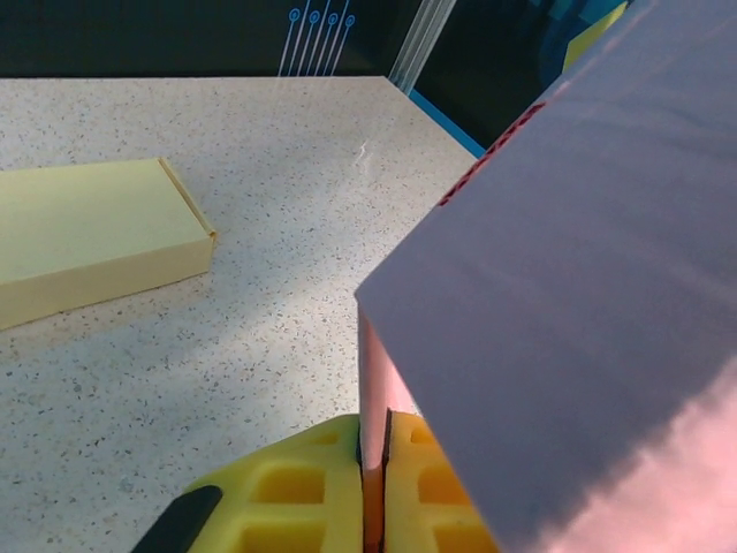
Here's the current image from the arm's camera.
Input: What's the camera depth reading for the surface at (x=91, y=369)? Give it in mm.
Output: It's 296 millimeters away.
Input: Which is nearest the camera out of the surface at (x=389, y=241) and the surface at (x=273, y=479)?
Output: The surface at (x=273, y=479) is in front.
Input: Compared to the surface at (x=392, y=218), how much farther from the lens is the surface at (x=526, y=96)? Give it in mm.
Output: Around 190 millimeters deeper.
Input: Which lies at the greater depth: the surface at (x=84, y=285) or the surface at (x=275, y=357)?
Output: The farther one is the surface at (x=275, y=357).
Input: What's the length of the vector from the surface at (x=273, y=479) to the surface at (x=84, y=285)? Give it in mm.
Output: It's about 300 millimeters.
